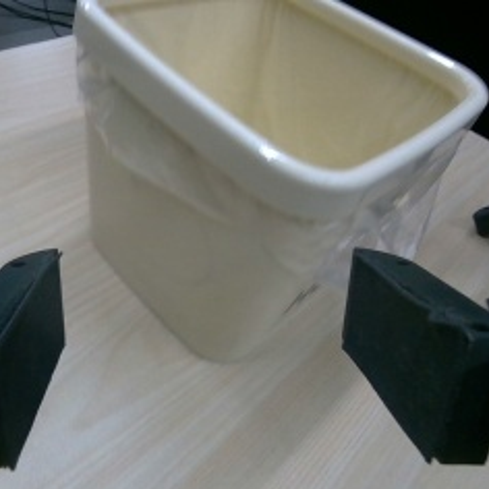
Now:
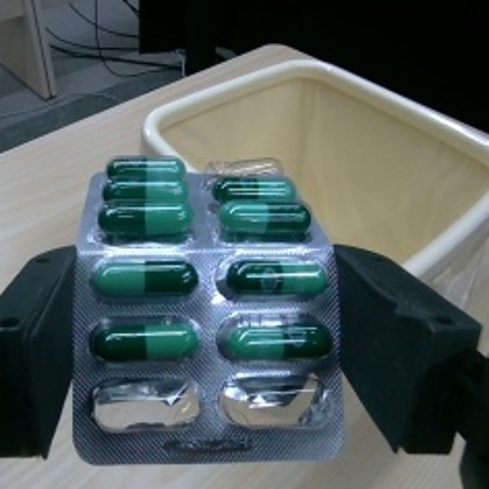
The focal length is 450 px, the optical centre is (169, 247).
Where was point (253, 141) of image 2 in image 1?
[206, 60]
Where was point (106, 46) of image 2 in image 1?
[55, 10]
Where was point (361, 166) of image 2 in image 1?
[318, 99]
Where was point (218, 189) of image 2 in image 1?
moved
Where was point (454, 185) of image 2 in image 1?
[415, 116]
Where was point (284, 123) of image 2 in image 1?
[241, 45]
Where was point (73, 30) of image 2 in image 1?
out of view
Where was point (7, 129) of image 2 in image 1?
out of view
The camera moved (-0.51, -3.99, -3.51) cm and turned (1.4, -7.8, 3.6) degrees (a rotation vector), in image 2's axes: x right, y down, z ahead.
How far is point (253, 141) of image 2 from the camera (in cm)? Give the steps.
In image 1: (206, 60)
Lens distortion: small
Corrected for the turn = (206, 60) rotated by (-1.4, 7.8, -3.6) degrees = (256, 65)
Shift in y = 65 - 141 = -76 px
Pixels from centre = 65 - 247 = -182 px
Depth = (focal length * move down - pixels from centre * move ahead) / shift = (450 * (-3.99) - (-182) * (-3.51)) / (-76) = (-1795.5 - 638.82) / (-76) = -2434.32 / (-76) = 32.0 cm
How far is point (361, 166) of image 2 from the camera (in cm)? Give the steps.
In image 1: (318, 99)
Lens distortion: small
Corrected for the turn = (318, 99) rotated by (-1.4, 7.8, -3.6) degrees = (378, 92)
Shift in y = 92 - 166 = -74 px
Pixels from centre = 92 - 247 = -155 px
Depth = (focal length * move down - pixels from centre * move ahead) / shift = (450 * (-3.99) - (-155) * (-3.51)) / (-74) = (-1795.5 - 544.05) / (-74) = -2339.55 / (-74) = 31.6 cm
